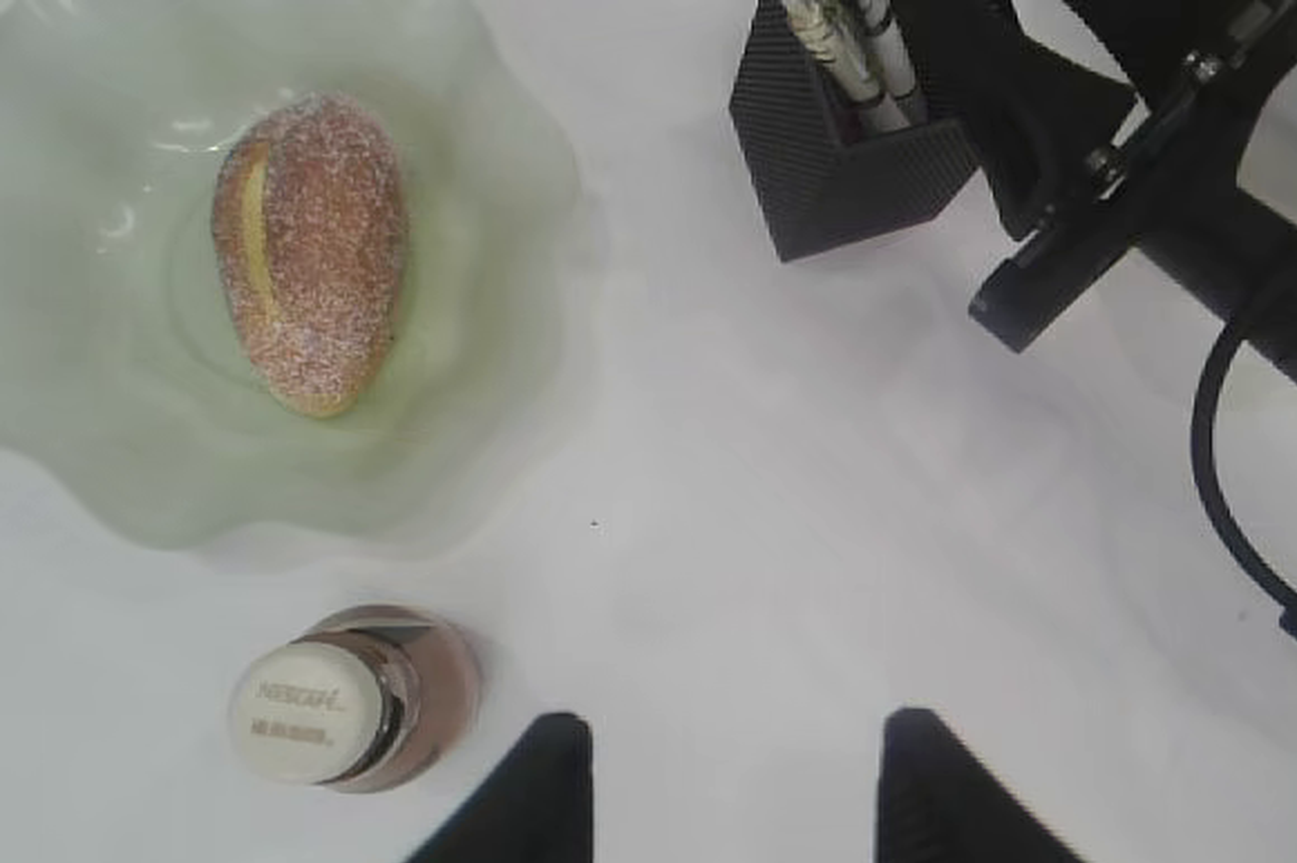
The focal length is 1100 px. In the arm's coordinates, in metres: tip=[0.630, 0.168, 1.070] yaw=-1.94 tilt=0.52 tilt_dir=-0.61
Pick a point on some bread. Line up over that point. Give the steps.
Bread: at (309, 217)
Where the gripper would land: (614, 687)
Gap right in the image ≈ -0.107 m
Gap up in the image ≈ 0.156 m
Image right, in the arm's axes = (cos(yaw), sin(yaw)) = (cos(-1.94), sin(-1.94)) = (-0.361, -0.933)
Image up, in the arm's axes = (-sin(yaw), cos(yaw)) = (0.933, -0.361)
Move = gap right * image right + gap up * image up = -0.107 * (-0.361, -0.933) + 0.156 * (0.933, -0.361) = (0.184, 0.044) m
Target = tip + move = (0.630, 0.168) + (0.184, 0.044) = (0.814, 0.212) m
Length of the move = sqrt(0.184^2 + 0.044^2) = 0.189 m
Lined up before the move (within 0.02 m)? 0.189 >= 0.02, so no
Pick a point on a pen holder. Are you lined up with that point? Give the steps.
Pen holder: at (832, 188)
Where the gripper would land: (614, 687)
Gap right in the image ≈ 0.068 m
Gap up in the image ≈ 0.174 m
Image right, in the arm's axes = (cos(yaw), sin(yaw)) = (cos(-1.94), sin(-1.94)) = (-0.361, -0.933)
Image up, in the arm's axes = (-sin(yaw), cos(yaw)) = (0.933, -0.361)
Move = gap right * image right + gap up * image up = 0.068 * (-0.361, -0.933) + 0.174 * (0.933, -0.361) = (0.138, -0.126) m
Target = tip + move = (0.630, 0.168) + (0.138, -0.126) = (0.768, 0.042) m
Length of the move = sqrt(0.138^2 + (-0.126)^2) = 0.187 m
Lined up (within 0.02 m)? 0.187 >= 0.02, so no
